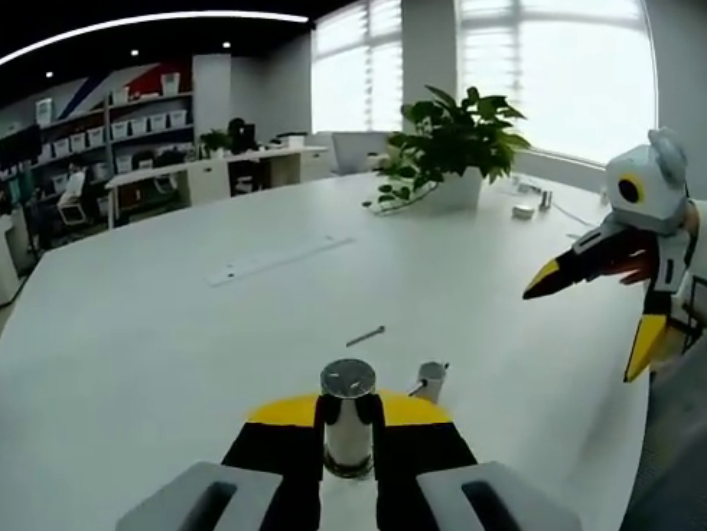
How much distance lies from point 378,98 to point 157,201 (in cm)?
329.9

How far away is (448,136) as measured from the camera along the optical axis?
2.473ft

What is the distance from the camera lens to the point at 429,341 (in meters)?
0.330

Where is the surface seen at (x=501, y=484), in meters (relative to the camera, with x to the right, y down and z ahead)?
(0.034, 0.049, 0.050)

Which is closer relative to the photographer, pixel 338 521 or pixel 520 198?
pixel 338 521

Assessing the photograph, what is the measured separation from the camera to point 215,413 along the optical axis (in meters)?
0.231

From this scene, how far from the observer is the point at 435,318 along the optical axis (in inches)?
14.57

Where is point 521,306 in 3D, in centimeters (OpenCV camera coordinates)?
(24.0, 5.9, 38.6)

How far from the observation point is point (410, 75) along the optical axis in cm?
259.3

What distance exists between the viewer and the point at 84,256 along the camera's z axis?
1.797ft

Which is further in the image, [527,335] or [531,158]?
[531,158]

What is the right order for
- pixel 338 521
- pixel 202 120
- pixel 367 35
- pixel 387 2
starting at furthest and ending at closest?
pixel 202 120 → pixel 367 35 → pixel 387 2 → pixel 338 521

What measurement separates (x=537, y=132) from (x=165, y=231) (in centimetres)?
250.9

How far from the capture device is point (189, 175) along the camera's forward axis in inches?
96.90

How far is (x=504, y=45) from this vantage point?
1826 mm

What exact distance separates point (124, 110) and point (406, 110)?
16.848 ft

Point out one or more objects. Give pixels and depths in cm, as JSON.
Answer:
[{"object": "potted green plant", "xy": [453, 149], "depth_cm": 75.4}, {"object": "upright steel pin", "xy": [349, 407], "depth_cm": 10.1}]

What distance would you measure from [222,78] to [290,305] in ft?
18.486
